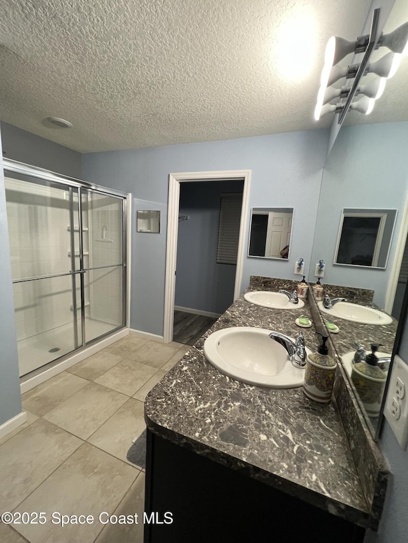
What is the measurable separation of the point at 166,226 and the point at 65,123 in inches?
51.4

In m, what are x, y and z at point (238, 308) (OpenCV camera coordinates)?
(0.23, 0.25, 1.45)

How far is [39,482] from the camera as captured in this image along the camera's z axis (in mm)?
1129

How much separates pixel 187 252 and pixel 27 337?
2419 mm

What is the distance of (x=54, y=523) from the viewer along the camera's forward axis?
0.99 metres

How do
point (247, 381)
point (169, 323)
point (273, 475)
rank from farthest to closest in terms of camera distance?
point (169, 323), point (247, 381), point (273, 475)

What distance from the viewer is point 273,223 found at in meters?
2.03

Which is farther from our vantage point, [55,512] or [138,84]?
[138,84]

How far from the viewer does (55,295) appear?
8.98 feet

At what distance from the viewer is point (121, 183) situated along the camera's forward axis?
8.55 feet

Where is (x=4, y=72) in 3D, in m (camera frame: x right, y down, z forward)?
(-1.28, -1.28, 1.35)

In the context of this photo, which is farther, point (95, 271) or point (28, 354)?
point (95, 271)

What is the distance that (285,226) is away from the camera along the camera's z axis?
199 cm

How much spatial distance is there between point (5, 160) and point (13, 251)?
1.26 metres

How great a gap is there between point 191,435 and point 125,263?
2.43 meters

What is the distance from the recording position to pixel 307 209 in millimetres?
1908

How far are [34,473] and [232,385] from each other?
135cm

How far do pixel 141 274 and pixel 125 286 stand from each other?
296 millimetres

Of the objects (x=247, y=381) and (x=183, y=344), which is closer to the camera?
(x=247, y=381)

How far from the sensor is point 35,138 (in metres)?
2.27

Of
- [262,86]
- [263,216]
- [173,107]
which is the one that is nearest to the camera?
[262,86]

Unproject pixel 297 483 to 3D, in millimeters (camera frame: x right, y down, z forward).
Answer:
(189, 430, 428)

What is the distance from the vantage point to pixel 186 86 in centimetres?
139
